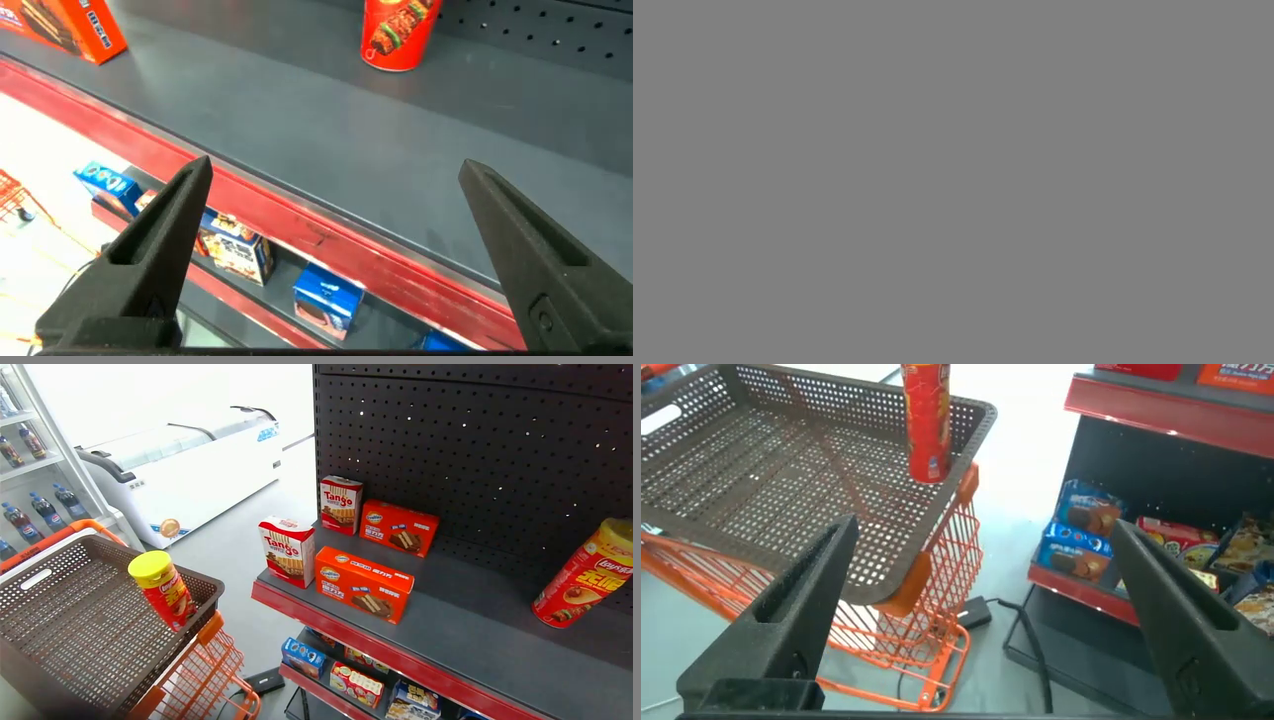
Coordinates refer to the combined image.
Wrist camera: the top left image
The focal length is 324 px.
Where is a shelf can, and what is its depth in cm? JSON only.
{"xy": [400, 30], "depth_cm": 32.4}
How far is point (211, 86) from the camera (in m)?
0.34
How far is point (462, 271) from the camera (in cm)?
22.9
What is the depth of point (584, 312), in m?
0.07
